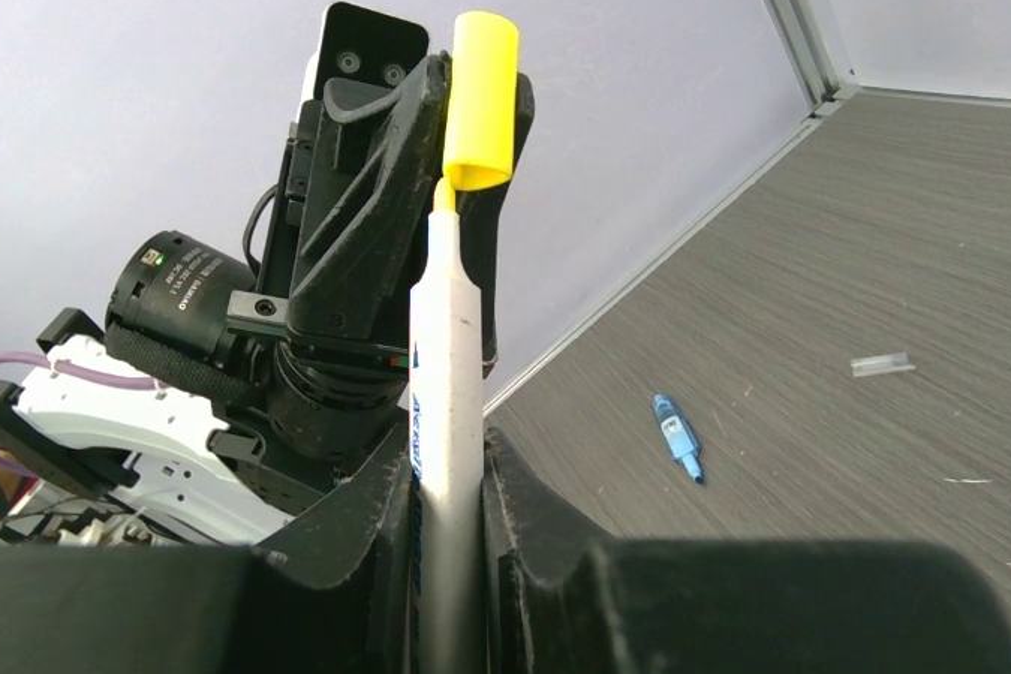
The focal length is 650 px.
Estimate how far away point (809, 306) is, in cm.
61.5
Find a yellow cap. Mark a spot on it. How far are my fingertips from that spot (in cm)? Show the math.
Where the fingertips would meet: at (446, 437), depth ≈ 14.9 cm
Yellow cap: at (474, 164), depth ≈ 11.7 cm
Ahead = object depth − fingertip depth = 11.7 − 14.9 = -3.2 cm
Right of the fingertips ≈ 0.6 cm
Down from the fingertips ≈ -5.3 cm
Distance = √(ahead² + right² + down²) = √((-3.2)² + 0.6² + (-5.3)²) = 6.2 cm
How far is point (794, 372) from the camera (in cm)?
57.9
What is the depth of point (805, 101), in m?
0.864
